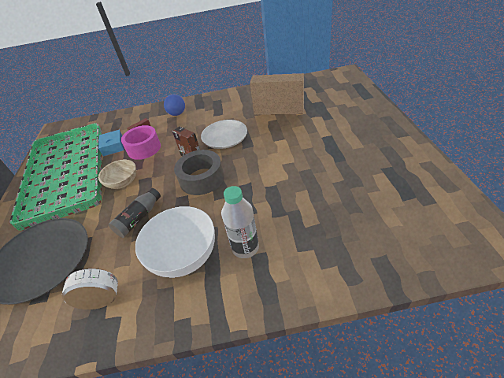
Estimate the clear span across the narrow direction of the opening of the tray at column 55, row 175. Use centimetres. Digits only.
19.1
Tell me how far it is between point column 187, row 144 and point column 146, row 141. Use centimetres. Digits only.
13.7
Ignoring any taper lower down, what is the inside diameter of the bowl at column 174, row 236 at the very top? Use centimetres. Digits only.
14.6
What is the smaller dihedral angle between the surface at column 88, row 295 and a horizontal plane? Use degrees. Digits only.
90
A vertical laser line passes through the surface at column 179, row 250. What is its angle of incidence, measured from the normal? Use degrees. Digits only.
0
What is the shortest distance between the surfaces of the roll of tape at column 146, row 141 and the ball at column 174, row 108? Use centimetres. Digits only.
10.6
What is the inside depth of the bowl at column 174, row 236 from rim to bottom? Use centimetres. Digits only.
6.2
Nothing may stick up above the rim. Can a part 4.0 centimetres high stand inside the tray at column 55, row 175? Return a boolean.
False
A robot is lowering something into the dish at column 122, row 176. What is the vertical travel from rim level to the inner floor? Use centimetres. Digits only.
2.3
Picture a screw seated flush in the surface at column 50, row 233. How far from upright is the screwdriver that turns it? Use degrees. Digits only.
1
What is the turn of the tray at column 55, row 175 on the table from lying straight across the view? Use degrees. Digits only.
71
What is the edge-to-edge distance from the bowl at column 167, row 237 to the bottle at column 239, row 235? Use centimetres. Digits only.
2.3
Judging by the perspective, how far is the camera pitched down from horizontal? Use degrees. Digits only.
45
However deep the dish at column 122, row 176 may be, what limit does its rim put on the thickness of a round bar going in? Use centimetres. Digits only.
8.7
